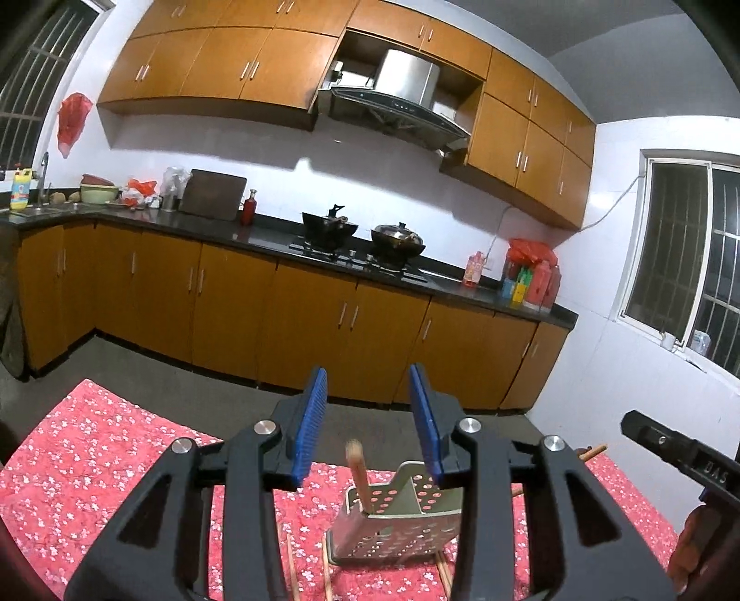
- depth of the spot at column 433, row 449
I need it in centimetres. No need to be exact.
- 8 centimetres
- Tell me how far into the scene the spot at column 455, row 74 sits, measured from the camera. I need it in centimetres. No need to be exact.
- 130 centimetres
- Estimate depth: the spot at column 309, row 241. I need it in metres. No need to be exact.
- 1.51 metres
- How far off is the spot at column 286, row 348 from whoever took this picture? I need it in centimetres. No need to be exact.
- 134 centimetres
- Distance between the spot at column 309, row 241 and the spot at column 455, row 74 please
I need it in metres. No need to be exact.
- 1.40 metres
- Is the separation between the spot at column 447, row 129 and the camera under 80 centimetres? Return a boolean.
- false
